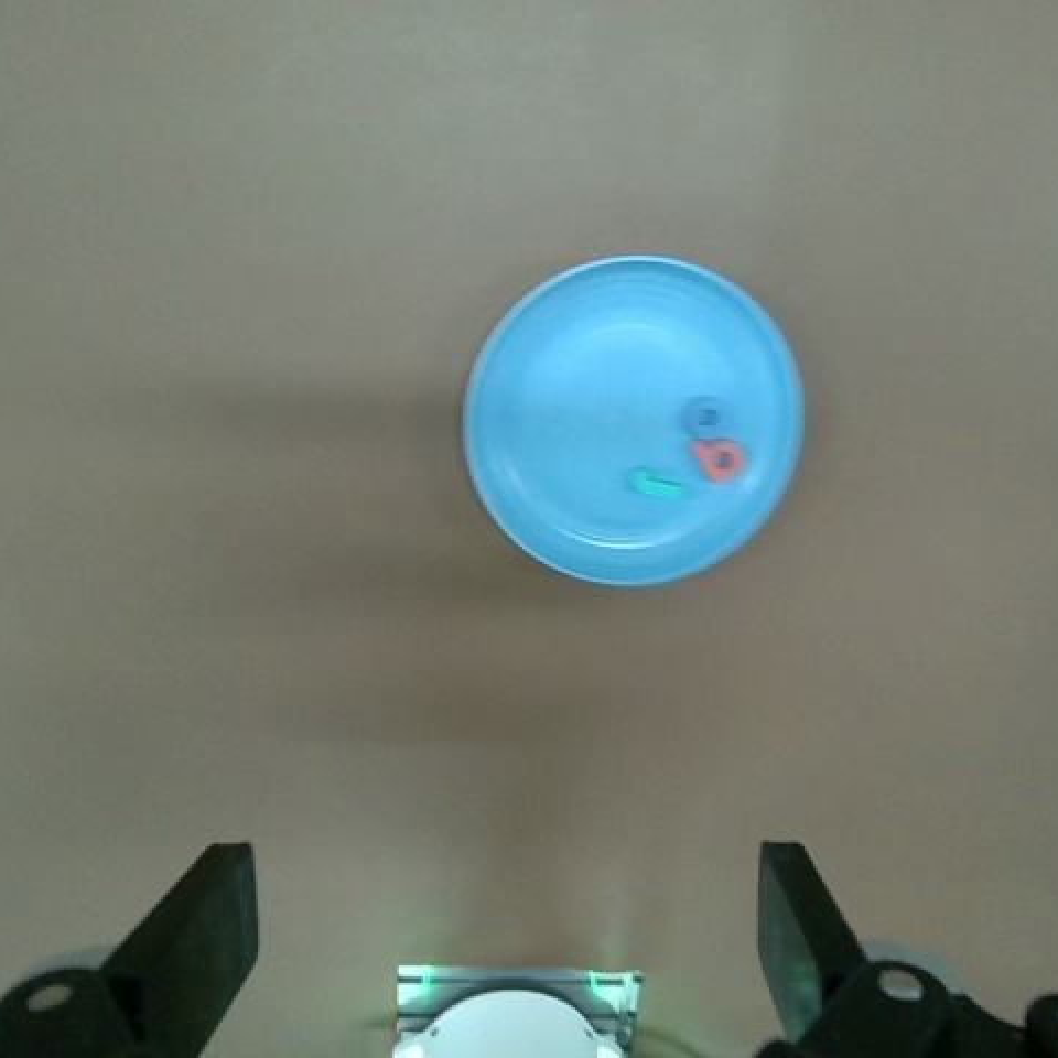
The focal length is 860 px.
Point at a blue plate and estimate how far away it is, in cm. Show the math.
Pixel: (558, 408)
Edge pixels: (461, 420), (803, 420)
Apparent size = 803 − 461 = 342 px
Actual size ≈ 20.1 cm
Depth = focal length × actual size ÷ apparent size = 860 × 20.1 ÷ 342 = 50.5 cm
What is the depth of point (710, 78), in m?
0.466
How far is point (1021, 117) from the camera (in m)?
0.485
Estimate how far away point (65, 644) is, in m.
0.547
